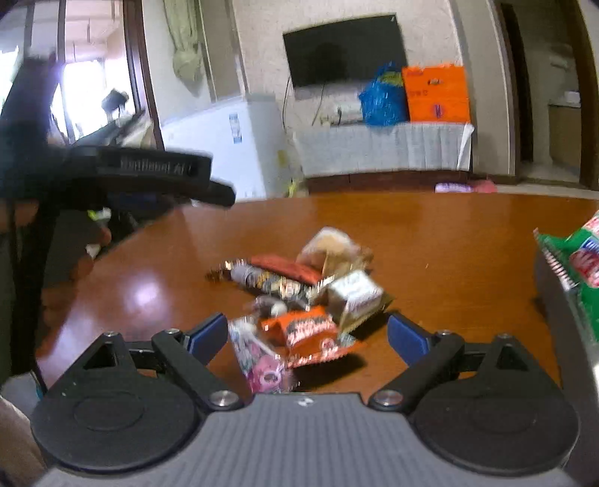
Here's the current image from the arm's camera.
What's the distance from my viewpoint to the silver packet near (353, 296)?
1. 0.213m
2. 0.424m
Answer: 1.
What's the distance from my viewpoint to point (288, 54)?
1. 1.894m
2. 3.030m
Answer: 1.
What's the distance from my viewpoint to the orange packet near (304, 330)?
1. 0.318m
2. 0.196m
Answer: 2.
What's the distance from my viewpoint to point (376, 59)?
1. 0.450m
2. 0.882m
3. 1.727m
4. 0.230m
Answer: 3.
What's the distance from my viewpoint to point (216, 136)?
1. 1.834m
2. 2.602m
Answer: 1.
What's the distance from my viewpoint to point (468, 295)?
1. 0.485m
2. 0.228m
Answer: 2.
